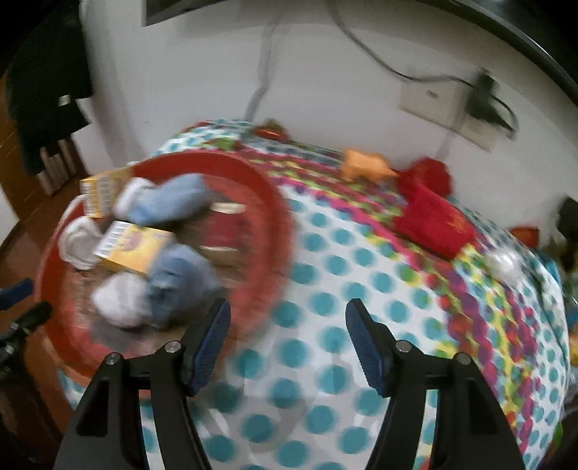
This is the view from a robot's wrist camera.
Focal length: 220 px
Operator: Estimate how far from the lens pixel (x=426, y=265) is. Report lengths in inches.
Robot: Its depth is about 8.8 inches.
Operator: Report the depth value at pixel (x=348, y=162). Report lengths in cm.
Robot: 29.8 centimeters.
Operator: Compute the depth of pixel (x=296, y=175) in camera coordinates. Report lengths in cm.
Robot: It's about 32.1 centimeters away.
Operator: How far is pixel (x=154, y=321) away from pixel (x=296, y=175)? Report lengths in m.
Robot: The distance is about 0.268 meters.
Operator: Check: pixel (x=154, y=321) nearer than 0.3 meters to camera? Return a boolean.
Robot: true
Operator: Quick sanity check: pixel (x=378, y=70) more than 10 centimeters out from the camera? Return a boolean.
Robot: true
